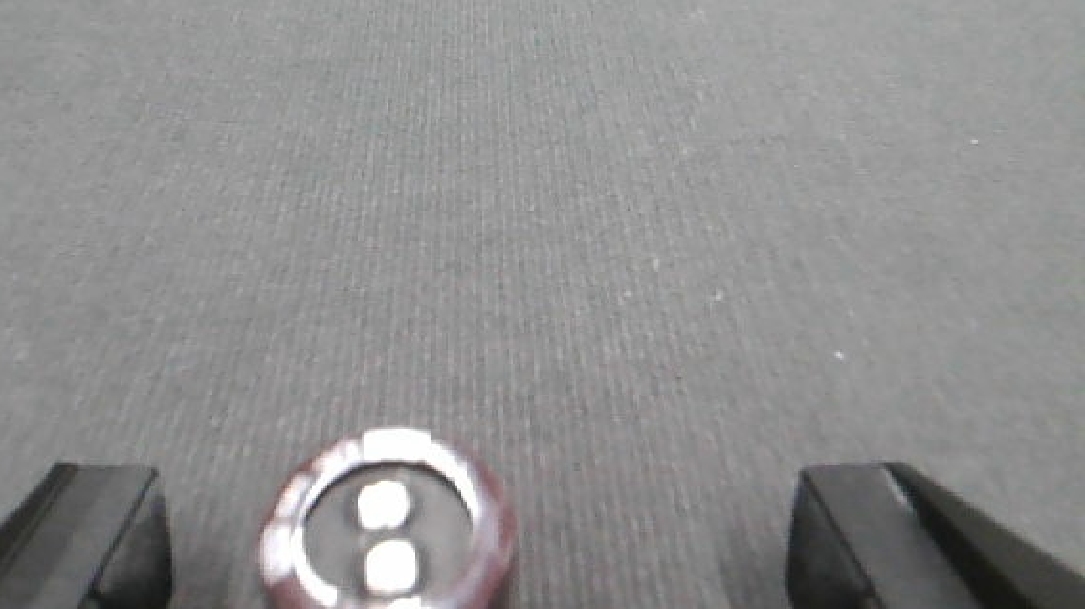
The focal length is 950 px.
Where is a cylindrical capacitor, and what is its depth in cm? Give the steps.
Location: (389, 533)
Endpoints: (268, 595), (506, 595)
Span in pixels = 506 − 268 = 238 px
Physical span ≈ 2.0 cm
Distance = focal length × physical span / span in pixels = 950 × 2.0 / 238 = 8.0 cm
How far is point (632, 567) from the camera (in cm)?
15.1
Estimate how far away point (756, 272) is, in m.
0.202
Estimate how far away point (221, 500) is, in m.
0.160
